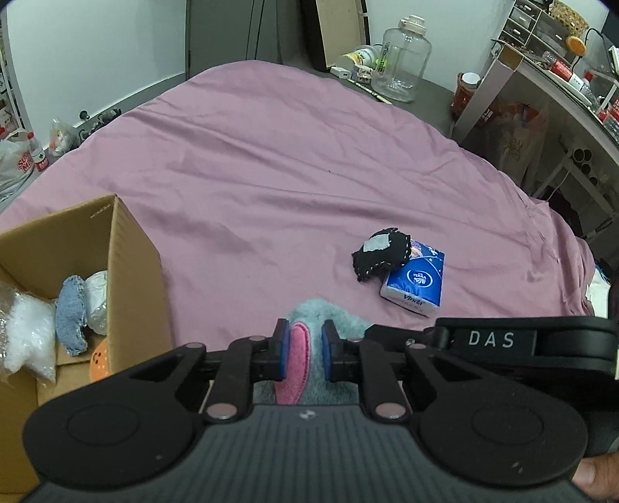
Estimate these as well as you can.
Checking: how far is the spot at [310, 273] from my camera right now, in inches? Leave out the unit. 9.8
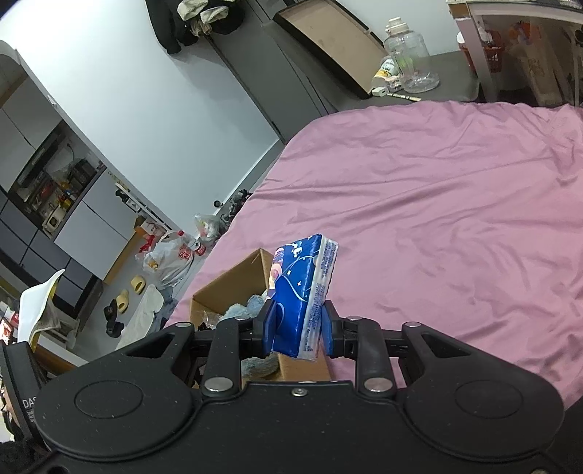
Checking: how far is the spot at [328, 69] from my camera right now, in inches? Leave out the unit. 29.0
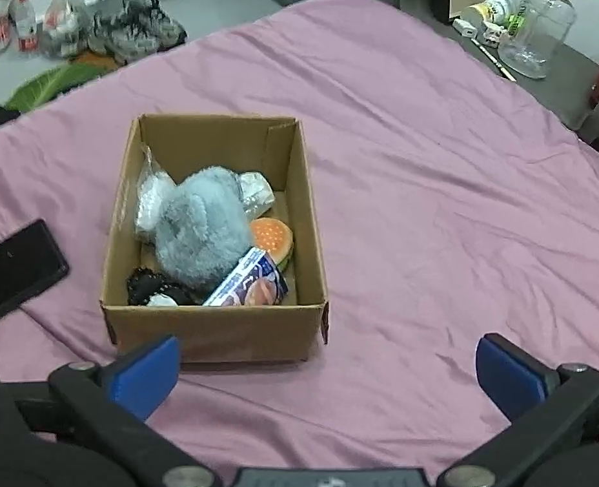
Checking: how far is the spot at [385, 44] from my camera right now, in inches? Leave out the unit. 28.0
